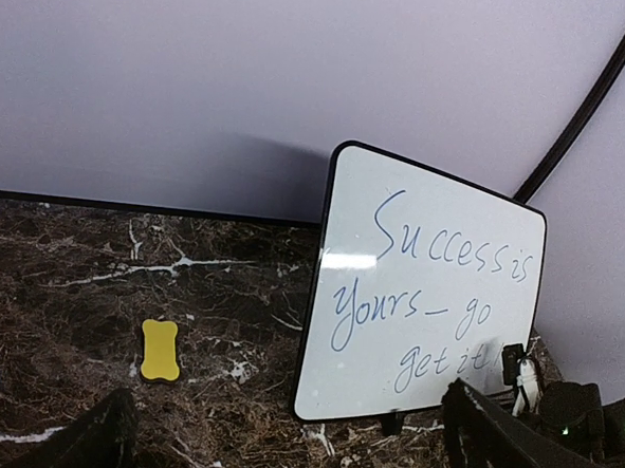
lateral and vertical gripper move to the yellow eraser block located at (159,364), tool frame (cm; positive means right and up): (-12.7, -18.0)
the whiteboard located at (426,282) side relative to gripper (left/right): right
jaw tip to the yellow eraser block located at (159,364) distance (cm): 28.3
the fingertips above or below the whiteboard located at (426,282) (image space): below
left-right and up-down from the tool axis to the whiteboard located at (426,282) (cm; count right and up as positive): (15.7, -13.3)
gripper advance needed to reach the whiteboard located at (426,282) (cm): 25.6
